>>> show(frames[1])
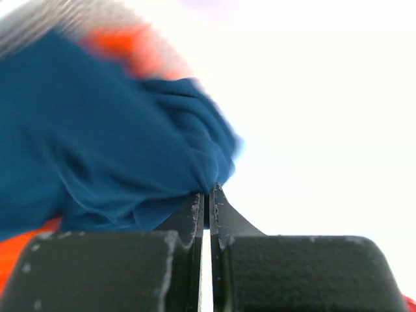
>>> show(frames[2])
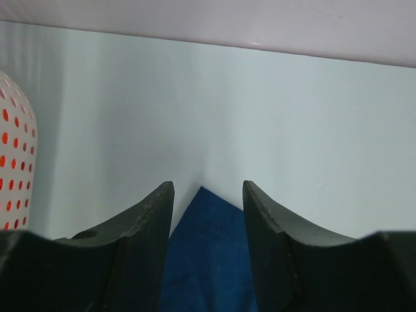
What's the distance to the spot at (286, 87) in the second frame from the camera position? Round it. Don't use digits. Eight inches
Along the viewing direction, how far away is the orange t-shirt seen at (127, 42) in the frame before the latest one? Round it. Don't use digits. Eleven inches
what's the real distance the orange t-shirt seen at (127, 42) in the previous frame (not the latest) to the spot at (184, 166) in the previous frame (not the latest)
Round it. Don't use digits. Eight inches
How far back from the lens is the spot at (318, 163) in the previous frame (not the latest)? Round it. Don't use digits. Seventeen inches
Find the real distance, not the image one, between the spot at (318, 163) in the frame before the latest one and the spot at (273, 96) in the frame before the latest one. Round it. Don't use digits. Seven inches
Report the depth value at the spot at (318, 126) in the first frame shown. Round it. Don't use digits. Fourteen inches
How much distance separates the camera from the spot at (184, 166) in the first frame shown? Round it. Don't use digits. Six inches
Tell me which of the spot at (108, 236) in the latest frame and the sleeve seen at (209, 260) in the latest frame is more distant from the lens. The sleeve seen at (209, 260) in the latest frame
